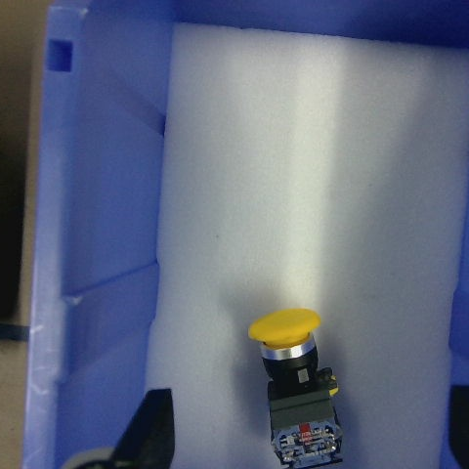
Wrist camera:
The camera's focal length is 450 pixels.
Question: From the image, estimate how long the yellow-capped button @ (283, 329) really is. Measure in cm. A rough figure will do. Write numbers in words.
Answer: Four centimetres

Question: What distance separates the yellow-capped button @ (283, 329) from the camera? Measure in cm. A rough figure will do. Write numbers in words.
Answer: Twenty-three centimetres

